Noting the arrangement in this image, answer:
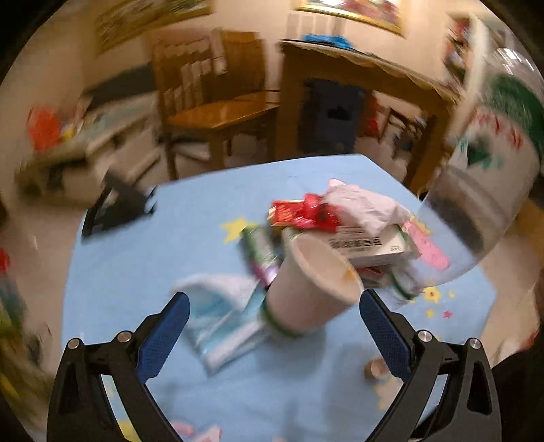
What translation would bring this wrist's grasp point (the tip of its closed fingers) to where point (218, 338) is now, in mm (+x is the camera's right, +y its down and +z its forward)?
(-48, 56, 31)

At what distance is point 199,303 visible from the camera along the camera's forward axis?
16.3 centimetres

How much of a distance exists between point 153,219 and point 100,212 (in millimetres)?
111

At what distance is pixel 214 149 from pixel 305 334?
27.35 inches

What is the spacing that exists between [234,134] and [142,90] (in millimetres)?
2030

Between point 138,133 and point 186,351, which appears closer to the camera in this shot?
point 186,351

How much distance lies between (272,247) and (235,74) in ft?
4.233

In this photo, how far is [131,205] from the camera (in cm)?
26.1

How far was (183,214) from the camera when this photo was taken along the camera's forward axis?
0.279 m

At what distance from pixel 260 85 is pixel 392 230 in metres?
1.529

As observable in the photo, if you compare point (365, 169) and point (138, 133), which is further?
point (138, 133)

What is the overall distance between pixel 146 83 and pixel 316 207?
258.8 cm

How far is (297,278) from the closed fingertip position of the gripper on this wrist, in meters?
0.017

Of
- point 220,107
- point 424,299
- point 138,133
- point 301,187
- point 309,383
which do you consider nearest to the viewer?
point 309,383

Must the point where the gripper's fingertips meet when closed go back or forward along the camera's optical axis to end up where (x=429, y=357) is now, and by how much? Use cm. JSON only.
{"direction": "back", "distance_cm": 8.2}

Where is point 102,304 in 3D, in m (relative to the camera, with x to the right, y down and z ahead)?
(-0.199, 0.082, 0.172)

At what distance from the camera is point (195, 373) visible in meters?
0.145

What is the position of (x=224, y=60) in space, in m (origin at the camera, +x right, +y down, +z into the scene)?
(-0.289, -1.019, 0.883)

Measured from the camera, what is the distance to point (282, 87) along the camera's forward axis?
26.37 inches

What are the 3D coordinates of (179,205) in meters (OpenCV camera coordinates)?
(-0.143, -0.044, 0.293)

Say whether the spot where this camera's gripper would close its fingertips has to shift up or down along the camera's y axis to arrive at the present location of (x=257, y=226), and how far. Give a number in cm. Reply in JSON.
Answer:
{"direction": "up", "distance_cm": 4.4}

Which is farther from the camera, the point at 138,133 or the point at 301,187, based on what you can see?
the point at 138,133

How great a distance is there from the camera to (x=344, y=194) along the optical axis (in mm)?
197

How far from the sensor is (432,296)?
203mm

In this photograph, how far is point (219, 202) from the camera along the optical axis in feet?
0.984

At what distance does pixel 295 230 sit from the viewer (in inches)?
8.17

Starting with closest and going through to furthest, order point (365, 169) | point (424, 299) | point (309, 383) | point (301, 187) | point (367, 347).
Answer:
point (309, 383) < point (367, 347) < point (424, 299) < point (301, 187) < point (365, 169)
